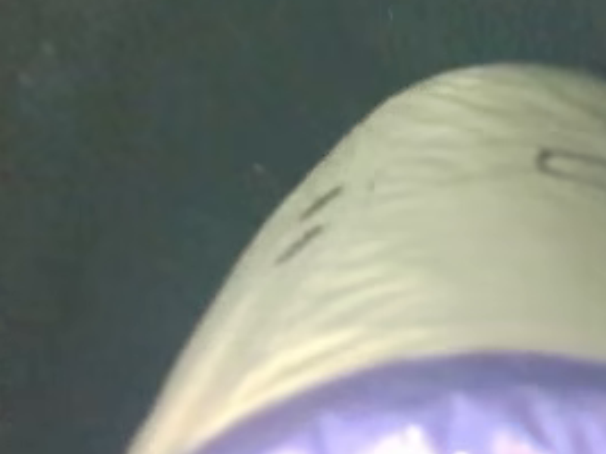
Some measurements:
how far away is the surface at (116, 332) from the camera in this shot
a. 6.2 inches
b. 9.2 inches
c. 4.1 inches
b
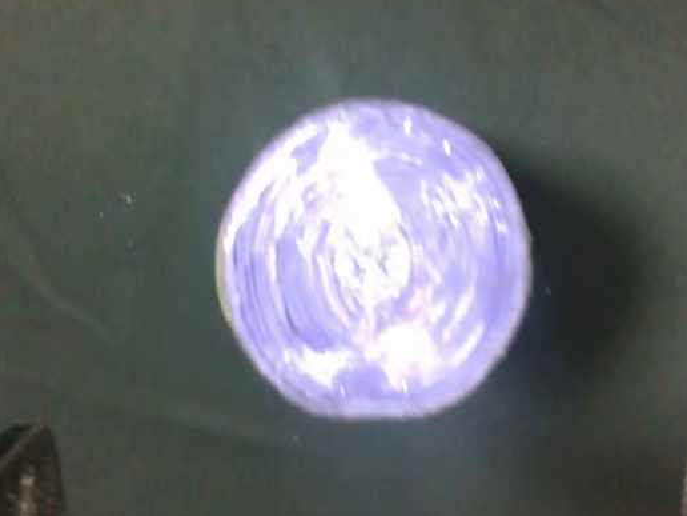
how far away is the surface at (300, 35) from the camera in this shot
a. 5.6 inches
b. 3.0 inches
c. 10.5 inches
c
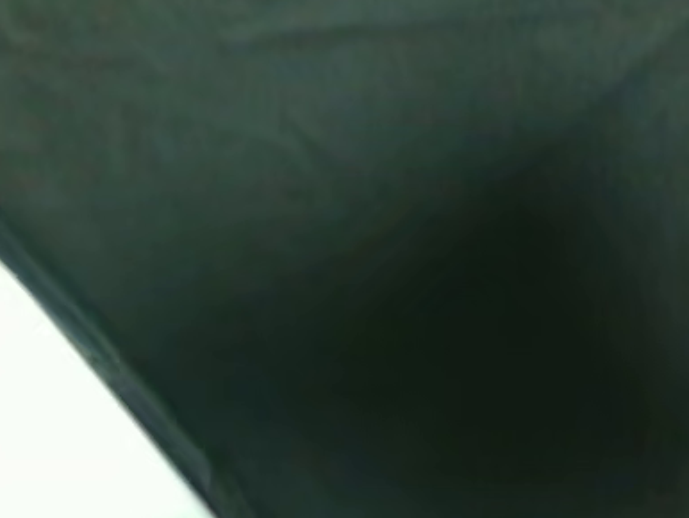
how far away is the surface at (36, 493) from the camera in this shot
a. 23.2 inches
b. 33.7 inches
a
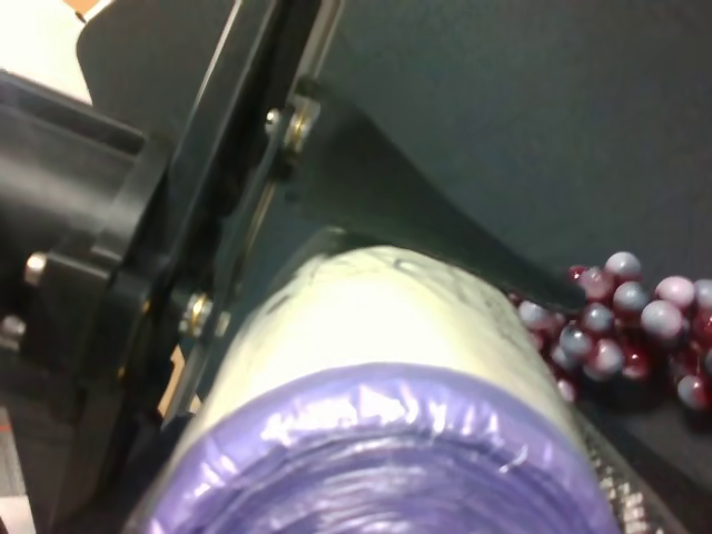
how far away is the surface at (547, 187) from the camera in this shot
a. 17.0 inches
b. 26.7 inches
a
